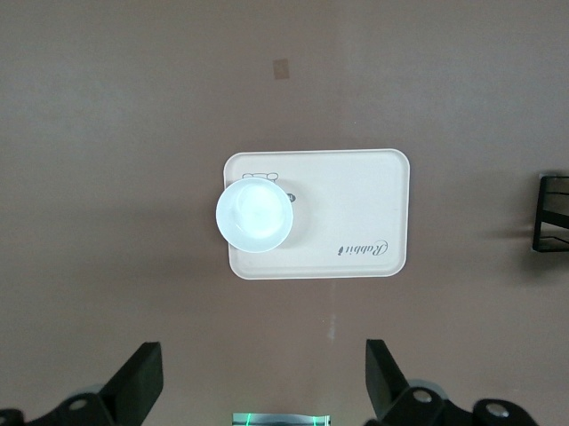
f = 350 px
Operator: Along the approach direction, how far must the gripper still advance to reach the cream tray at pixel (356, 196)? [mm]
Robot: 425 millimetres.
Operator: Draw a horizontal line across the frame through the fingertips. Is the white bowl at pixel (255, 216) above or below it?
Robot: Above.
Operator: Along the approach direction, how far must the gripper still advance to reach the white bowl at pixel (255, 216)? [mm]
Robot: 413 millimetres.
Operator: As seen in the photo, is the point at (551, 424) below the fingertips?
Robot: Yes.
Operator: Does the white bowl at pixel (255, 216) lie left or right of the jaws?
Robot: Left.
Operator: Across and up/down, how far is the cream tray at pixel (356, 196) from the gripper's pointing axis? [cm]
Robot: Right: 12.5 centimetres / up: 6.0 centimetres.
